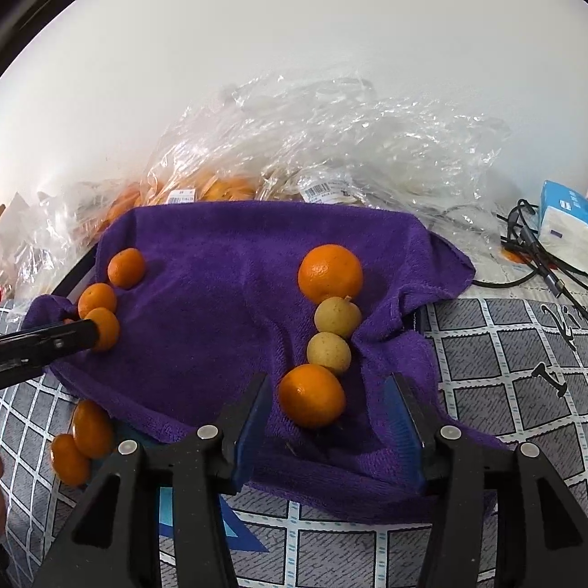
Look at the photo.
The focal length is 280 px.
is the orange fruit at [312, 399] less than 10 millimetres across no
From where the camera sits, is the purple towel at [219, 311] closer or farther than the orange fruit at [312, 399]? farther
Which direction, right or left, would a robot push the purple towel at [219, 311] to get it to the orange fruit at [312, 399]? right
